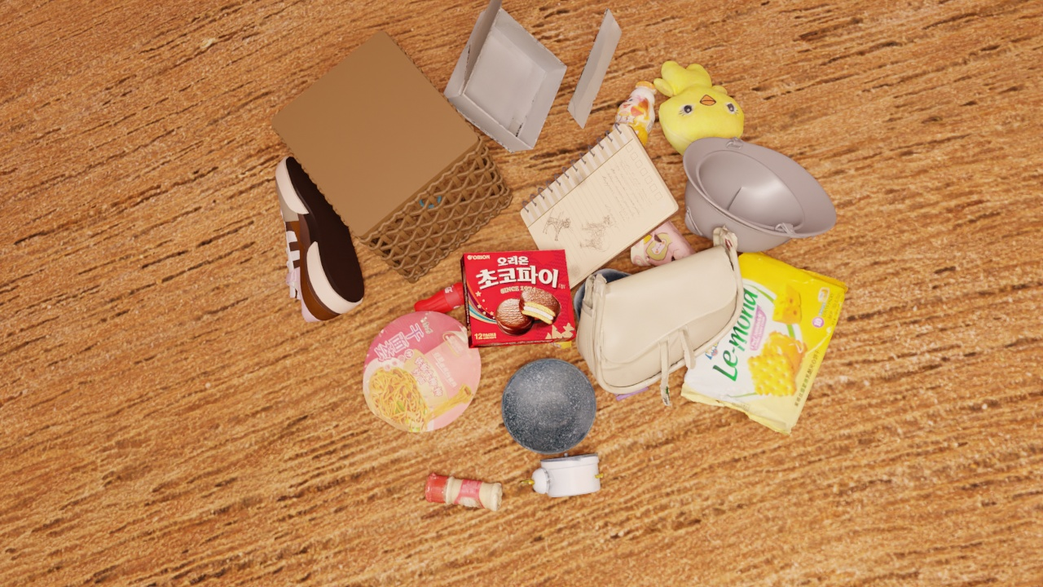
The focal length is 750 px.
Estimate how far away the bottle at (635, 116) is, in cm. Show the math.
Edge pixels: (652, 83), (634, 131)
Physical span parallel to the image plane: about 8.2 cm
Span in the image = sqrt((652 - 634)^2 + (131 - 83)^2) = 51 px
Depth = focal length * physical span / span in the image = 750 * 8.2 / 51 = 120.6 cm
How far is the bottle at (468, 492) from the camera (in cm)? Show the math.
Edge pixels: (425, 486), (501, 497)
Physical span parallel to the image plane: about 11.2 cm
Span in the image = sqrt((501 - 425)^2 + (497 - 486)^2) = 77 px
Depth = focal length * physical span / span in the image = 750 * 11.2 / 77 = 109.1 cm
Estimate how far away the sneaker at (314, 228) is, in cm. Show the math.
Edge pixels: (291, 156), (332, 318)
Physical span parallel to the image plane: about 27.2 cm
Span in the image = sqrt((332 - 291)^2 + (318 - 156)^2) = 167 px
Depth = focal length * physical span / span in the image = 750 * 27.2 / 167 = 122.2 cm
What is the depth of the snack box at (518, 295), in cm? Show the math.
Edge pixels: (463, 298), (572, 298)
Physical span parallel to the image plane: about 15.8 cm
Span in the image = 572 - 463 = 109 px
Depth = focal length * physical span / span in the image = 750 * 15.8 / 109 = 108.7 cm
